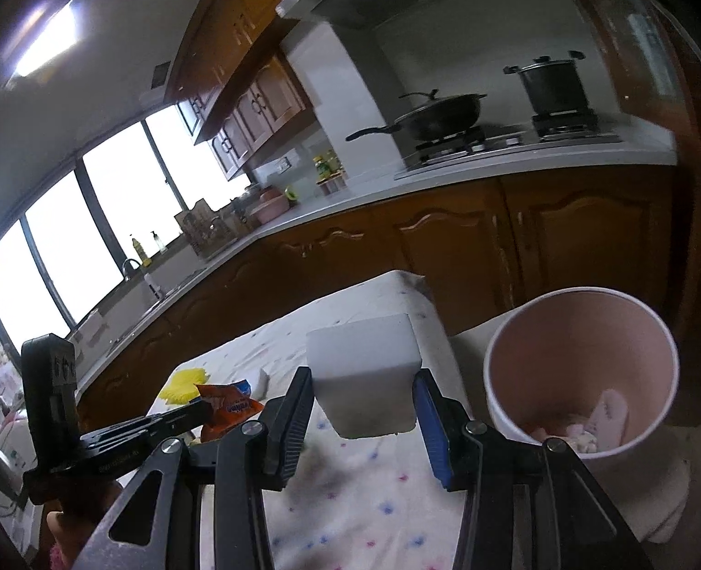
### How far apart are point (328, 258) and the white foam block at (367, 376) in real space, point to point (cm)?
114.5 cm

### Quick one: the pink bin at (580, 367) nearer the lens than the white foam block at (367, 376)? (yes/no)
no

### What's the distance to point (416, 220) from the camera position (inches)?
32.6 in

